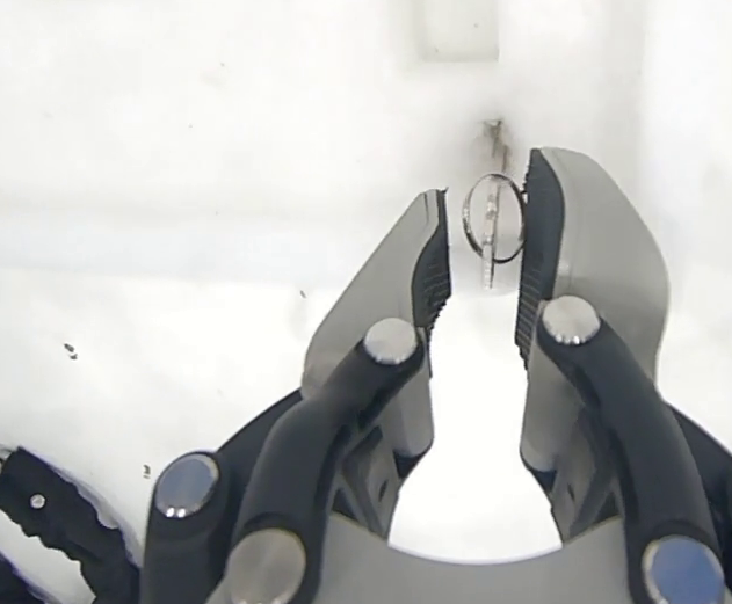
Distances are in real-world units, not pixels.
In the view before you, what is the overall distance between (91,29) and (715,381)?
23.8 cm

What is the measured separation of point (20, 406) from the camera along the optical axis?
13.55 inches

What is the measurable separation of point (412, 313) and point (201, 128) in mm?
122

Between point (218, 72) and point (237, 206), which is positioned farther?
point (237, 206)

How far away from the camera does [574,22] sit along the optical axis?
0.127 metres

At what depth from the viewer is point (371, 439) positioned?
8.2 cm

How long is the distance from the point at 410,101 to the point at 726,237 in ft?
0.344

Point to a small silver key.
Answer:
[492, 235]

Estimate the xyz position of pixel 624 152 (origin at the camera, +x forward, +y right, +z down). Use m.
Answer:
(0.145, 0.072, -0.042)

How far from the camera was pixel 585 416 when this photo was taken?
0.243ft

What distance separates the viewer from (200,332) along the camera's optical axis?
0.843 feet

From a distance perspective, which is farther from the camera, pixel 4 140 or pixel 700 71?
pixel 4 140

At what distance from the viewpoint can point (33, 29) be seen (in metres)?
0.186

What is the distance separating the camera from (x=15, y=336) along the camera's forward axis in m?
0.305

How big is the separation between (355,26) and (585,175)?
0.081 m

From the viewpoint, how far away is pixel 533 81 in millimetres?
141

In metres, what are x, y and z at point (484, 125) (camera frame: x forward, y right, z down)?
(0.153, 0.032, -0.050)

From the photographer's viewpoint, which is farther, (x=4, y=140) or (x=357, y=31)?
(x=4, y=140)
